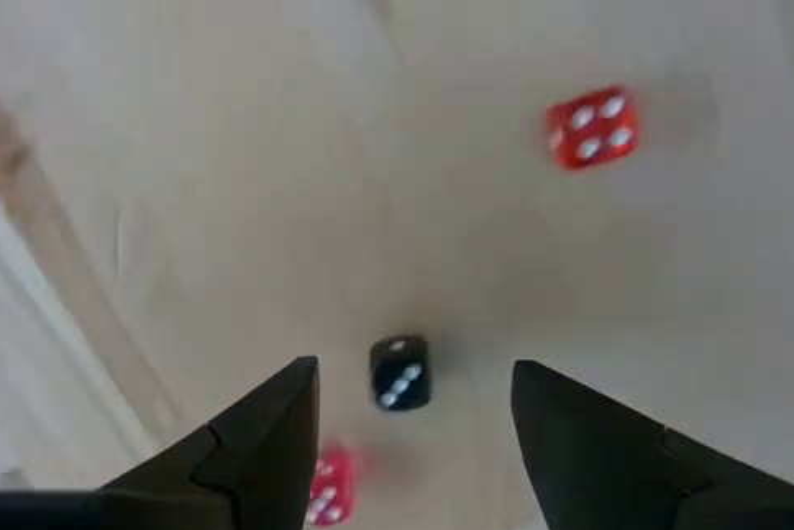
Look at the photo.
Who's closer to the camera, the pink-red die at pixel (328, 483) or the red die at pixel (591, 127)? Format: JSON Answer: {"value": "red die"}
Depth of the black die at pixel (397, 373) from the viewer? Answer in inches. Format: JSON Answer: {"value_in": 4.7}
The black die at pixel (397, 373) width? Answer in inches. Format: JSON Answer: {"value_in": 0.5}
